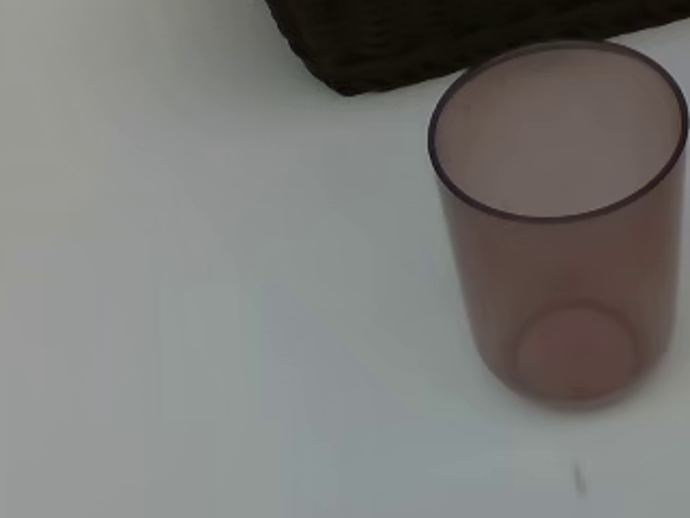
Input: Sanity check: how long is the translucent pinkish cup near (559,226) really?
Output: ~4.3 inches
Input: Could you tell me whether the translucent pinkish cup near (559,226) would fit into a gap 5 inches wide? Answer yes or no.
Output: yes
Input: Which sits further from the lens, the counter near (121,366) or the translucent pinkish cup near (559,226)?
Output: the counter
